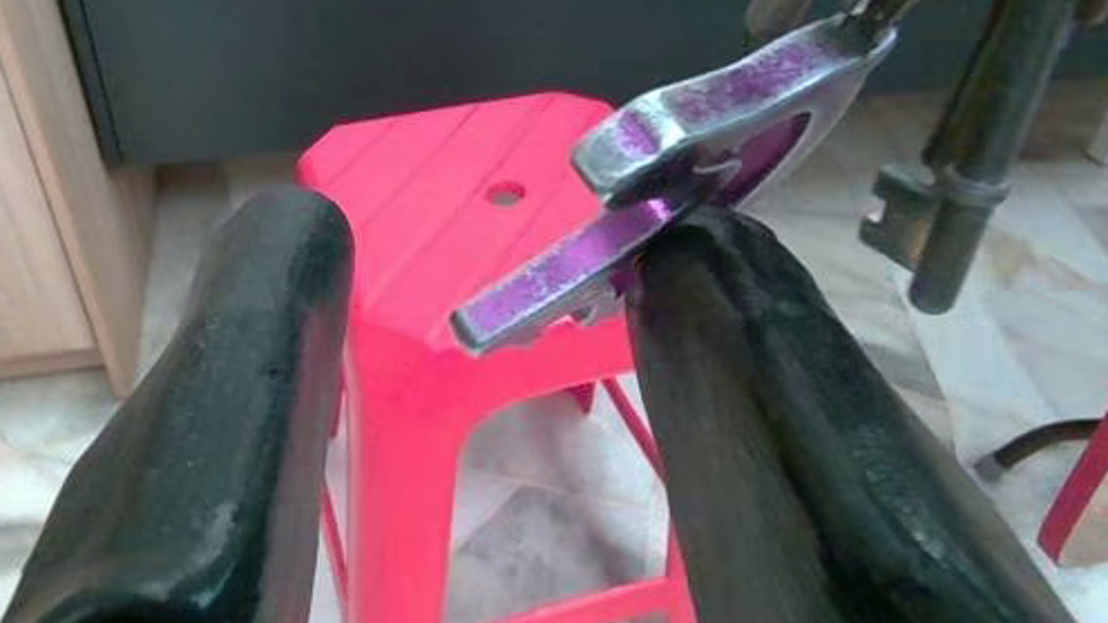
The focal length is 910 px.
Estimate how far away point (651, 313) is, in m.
0.089
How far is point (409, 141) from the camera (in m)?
0.707
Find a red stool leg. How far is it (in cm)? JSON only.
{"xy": [403, 463], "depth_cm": 58.2}
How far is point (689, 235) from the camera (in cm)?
8.6
